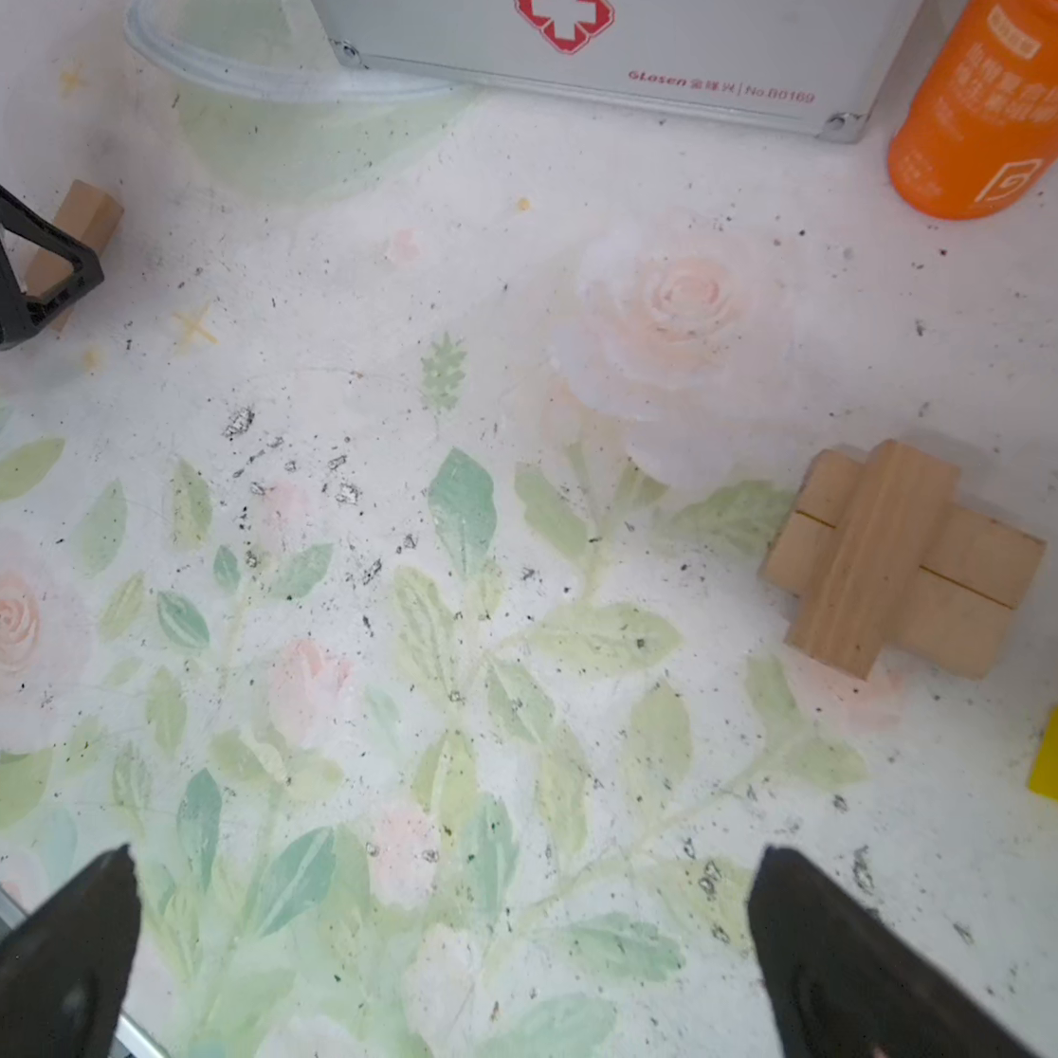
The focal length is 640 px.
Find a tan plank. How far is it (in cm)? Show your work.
Position in the image: (902, 495)
Edge pixels: (827, 663), (922, 451)
Span in the image = sqrt((922 - 827)^2 + (663 - 451)^2) = 232 px
Actual span: about 7.5 cm
Depth = focal length * actual span / span in the image = 640 * 7.5 / 232 = 20.7 cm
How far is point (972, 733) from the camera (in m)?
0.226
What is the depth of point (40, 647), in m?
0.329
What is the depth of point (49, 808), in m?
0.314
